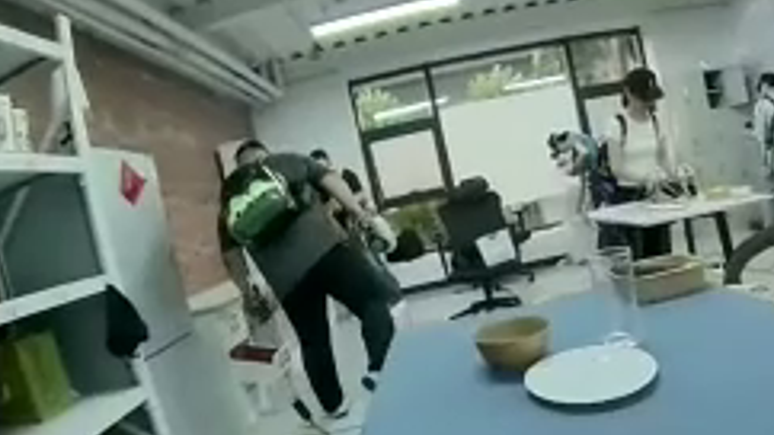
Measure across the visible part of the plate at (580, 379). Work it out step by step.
True size ≈ 15.4 cm
Edges: (525, 383), (656, 371)
Size in pixels = sqrt((656 - 525)^2 + (383 - 371)^2) = 132 px
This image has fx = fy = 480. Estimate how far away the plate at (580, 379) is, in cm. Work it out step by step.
Distance from the camera = focal length * true size / size in pixels = 480 * 15.4 / 132 = 56.0 cm
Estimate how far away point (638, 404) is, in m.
0.481
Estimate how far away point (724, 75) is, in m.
4.396
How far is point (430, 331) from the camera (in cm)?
93.4
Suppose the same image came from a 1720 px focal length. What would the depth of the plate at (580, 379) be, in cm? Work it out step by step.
Distance from the camera = focal length * true size / size in pixels = 1720 * 15.4 / 132 = 200.7 cm
